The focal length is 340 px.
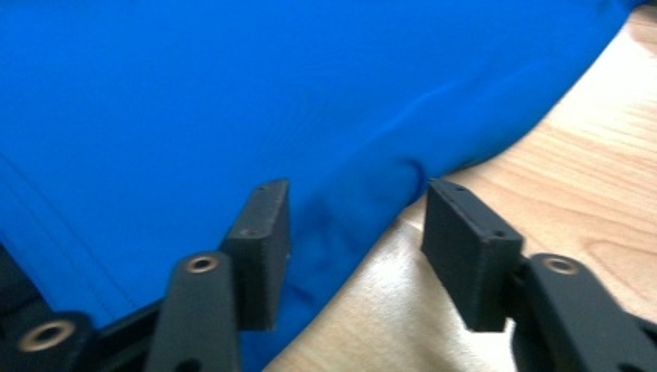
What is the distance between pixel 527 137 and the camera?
130 millimetres

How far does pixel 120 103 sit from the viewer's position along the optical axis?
0.16m

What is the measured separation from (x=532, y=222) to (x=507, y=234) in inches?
2.41

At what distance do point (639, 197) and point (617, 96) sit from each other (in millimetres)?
50

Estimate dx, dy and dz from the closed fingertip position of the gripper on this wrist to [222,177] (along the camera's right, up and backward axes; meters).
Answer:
(-0.047, 0.010, -0.011)

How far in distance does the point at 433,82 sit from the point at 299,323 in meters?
0.11

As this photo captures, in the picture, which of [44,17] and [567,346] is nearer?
[567,346]

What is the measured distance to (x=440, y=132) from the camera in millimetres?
119

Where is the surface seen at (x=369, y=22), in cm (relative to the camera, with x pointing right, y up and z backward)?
(2.1, 8.4, -17.3)

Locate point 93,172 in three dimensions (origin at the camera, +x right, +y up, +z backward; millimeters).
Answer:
(-91, 5, -130)

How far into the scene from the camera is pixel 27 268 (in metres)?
0.10

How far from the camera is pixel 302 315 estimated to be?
92mm

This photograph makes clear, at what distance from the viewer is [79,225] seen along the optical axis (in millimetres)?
113

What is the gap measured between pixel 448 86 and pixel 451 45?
0.107 feet

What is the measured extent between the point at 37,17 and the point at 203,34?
11.8 centimetres

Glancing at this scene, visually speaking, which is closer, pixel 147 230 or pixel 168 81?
pixel 147 230

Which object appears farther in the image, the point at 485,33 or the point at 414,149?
the point at 485,33

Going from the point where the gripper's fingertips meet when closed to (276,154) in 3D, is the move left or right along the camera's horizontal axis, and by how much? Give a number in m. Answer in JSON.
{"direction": "left", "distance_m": 0.028}

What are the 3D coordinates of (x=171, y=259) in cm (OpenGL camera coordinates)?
(-4.8, -2.2, -10.2)

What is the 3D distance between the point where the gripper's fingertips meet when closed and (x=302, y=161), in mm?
25

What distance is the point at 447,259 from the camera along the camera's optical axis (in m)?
0.08

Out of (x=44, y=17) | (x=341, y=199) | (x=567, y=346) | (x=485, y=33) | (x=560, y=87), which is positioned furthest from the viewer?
(x=44, y=17)

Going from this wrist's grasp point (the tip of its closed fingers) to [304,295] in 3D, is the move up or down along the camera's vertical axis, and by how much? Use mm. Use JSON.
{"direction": "down", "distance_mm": 23}

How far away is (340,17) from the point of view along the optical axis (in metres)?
0.18

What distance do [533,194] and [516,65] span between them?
5.9cm

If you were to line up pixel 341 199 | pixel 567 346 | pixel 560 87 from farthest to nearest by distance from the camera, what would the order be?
1. pixel 560 87
2. pixel 341 199
3. pixel 567 346

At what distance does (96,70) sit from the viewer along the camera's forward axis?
6.92 inches
